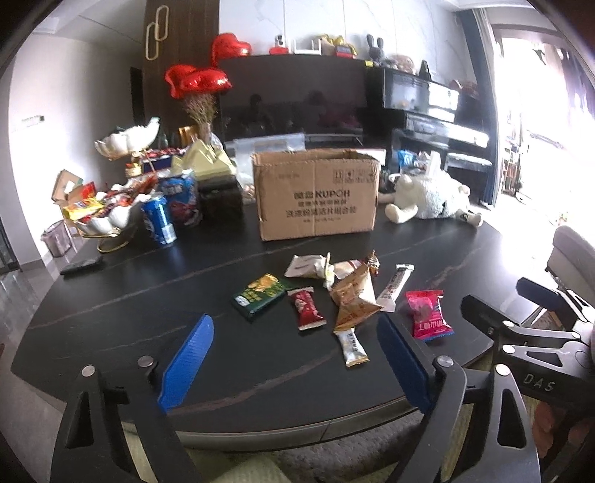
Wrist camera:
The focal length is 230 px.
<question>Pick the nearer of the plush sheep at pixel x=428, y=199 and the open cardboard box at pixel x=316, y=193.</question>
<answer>open cardboard box</answer>
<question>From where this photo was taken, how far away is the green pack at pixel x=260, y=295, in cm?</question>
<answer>31.1</answer>
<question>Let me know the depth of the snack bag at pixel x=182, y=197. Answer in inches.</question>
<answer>18.2</answer>
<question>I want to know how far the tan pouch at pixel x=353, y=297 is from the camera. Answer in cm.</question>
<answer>25.8</answer>
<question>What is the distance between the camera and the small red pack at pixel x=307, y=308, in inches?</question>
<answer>11.0</answer>
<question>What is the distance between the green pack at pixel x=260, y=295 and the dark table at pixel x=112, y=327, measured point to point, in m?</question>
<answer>0.252</answer>
